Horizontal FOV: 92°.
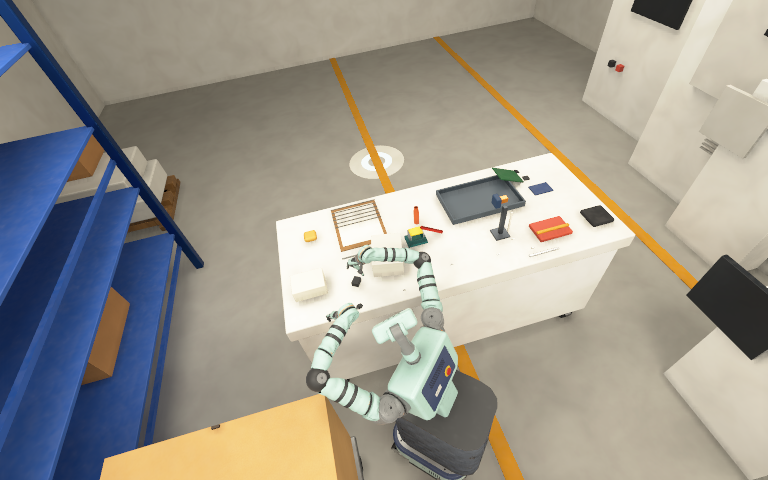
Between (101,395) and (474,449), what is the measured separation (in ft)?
7.060

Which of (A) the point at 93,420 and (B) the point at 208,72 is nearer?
(A) the point at 93,420

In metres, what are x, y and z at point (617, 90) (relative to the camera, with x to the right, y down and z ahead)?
(2.636, -1.688, 4.165)

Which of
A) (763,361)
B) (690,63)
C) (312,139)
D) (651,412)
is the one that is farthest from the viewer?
(312,139)

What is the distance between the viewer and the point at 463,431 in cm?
162.4

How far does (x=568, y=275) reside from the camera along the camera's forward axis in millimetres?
2274

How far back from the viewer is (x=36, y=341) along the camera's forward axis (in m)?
1.589

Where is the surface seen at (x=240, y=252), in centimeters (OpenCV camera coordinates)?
(-137.1, 11.9, 352.4)

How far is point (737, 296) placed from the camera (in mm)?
1792

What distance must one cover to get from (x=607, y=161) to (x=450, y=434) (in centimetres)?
350.5

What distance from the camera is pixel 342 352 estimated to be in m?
2.226

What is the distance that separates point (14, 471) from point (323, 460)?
1284 mm

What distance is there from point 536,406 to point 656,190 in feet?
8.340

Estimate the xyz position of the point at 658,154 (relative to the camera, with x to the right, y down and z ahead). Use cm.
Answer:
(257.9, -80.3, 346.7)

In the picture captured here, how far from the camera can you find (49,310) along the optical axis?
1696mm

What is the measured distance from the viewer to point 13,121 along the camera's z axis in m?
4.104

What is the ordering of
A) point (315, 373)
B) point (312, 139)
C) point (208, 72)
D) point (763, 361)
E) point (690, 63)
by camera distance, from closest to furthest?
1. point (315, 373)
2. point (763, 361)
3. point (690, 63)
4. point (312, 139)
5. point (208, 72)

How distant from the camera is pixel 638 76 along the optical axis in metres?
3.860

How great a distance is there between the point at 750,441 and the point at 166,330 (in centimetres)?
357.2

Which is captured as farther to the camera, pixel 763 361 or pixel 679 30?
pixel 679 30

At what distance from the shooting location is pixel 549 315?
2.625 m

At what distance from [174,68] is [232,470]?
6.459m
